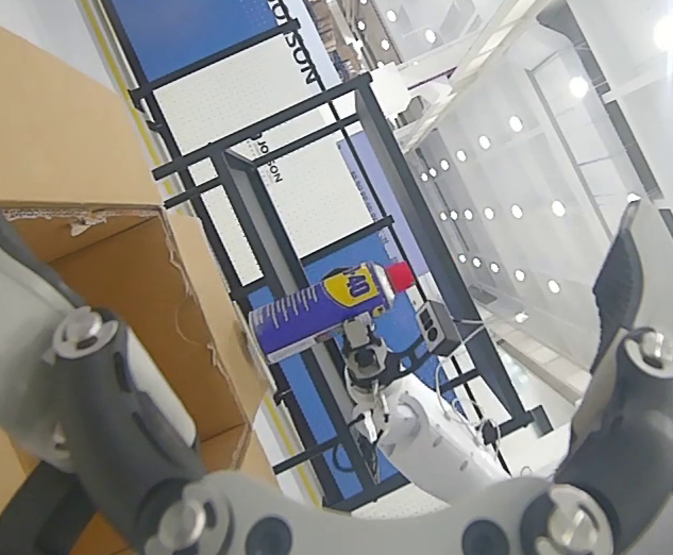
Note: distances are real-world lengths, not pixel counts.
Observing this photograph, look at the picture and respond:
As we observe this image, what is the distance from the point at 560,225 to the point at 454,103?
7.039 ft

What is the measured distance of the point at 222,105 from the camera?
3.206m

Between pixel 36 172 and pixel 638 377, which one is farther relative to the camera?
pixel 36 172

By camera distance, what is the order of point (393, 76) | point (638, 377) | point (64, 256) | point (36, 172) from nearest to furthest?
point (638, 377), point (36, 172), point (64, 256), point (393, 76)

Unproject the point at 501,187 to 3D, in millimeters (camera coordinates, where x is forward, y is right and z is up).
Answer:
(6631, 2216, 1185)

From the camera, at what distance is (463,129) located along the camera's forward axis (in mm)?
6553

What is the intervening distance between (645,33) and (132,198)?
217.64 inches

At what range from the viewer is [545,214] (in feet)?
21.073

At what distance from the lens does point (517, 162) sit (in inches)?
250.20

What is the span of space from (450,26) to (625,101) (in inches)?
88.23

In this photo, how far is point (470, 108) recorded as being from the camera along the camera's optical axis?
646.7 cm

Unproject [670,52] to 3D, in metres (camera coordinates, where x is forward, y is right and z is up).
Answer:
(4.202, 3.137, 2.066)

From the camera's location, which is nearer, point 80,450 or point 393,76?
point 80,450

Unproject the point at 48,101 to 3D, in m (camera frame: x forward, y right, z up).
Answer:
(0.340, -0.195, 0.118)

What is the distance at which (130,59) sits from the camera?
318.1cm

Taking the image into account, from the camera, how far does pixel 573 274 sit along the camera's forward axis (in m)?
6.438

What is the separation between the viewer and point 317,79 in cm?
316.0

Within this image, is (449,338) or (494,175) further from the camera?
(494,175)

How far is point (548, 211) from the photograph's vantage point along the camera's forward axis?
6.393 m

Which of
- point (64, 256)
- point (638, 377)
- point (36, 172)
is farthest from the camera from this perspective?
point (64, 256)

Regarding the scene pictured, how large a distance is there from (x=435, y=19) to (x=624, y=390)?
660.4 cm

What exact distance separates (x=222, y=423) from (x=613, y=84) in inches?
229.67

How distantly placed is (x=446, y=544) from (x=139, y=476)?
0.042 metres
